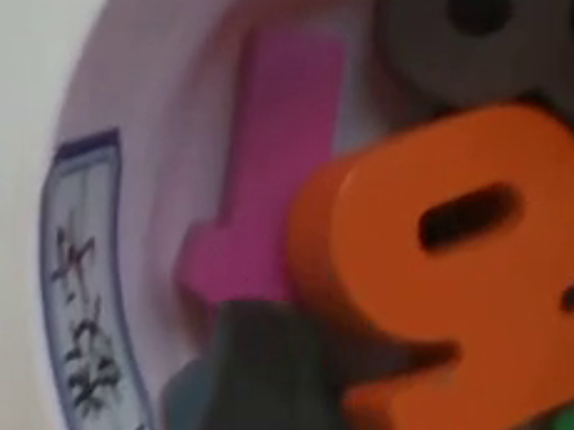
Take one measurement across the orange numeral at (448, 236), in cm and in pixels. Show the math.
Real span ≈ 3.4 cm
Opposite edges: (405, 135), (528, 420)
Span in the image = √((528 - 405)² + (420 - 135)²) = 310 px
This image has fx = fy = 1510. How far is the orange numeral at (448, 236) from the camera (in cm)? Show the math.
Depth = focal length · real span / span in the image = 1510 · 3.4 / 310 = 16.6 cm
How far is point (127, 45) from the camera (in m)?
0.160
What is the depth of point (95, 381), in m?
0.158
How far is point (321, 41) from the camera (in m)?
0.181
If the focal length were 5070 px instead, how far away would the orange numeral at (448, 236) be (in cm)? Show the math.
Depth = focal length · real span / span in the image = 5070 · 3.4 / 310 = 55.6 cm
